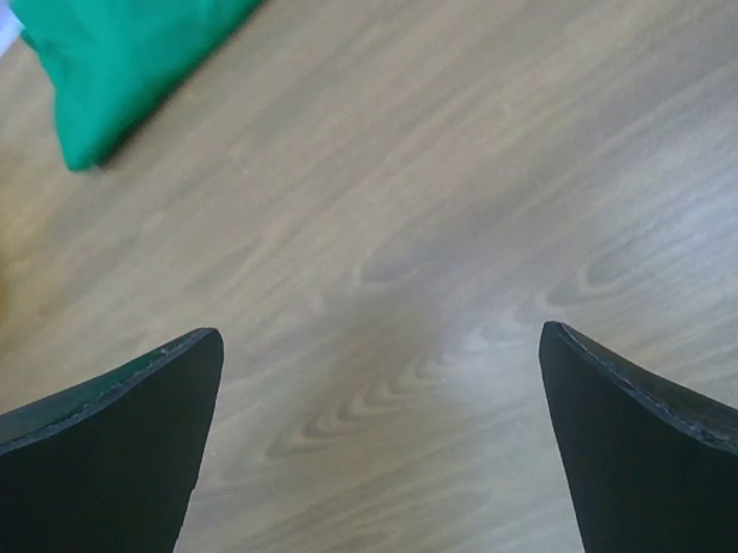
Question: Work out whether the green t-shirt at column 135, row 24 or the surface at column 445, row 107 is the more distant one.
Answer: The green t-shirt at column 135, row 24.

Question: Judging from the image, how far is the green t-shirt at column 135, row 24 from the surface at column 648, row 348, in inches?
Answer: 16.8 inches.

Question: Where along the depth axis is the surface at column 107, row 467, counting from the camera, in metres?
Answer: 0.094 metres.

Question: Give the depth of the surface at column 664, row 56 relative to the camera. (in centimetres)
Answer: 26.8 centimetres.

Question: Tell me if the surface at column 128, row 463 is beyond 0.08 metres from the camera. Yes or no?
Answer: Yes.

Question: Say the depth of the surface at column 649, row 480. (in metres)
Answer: 0.084 metres.

